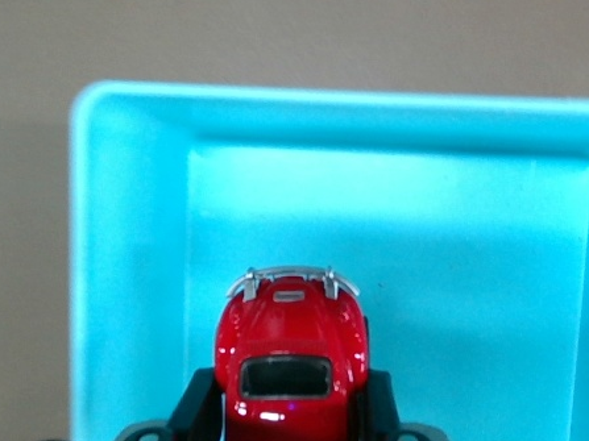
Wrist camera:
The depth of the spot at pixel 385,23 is 26.9 cm.
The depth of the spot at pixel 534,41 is 26.2 cm.
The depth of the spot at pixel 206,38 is 28.0 cm.
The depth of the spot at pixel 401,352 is 28.2 cm.
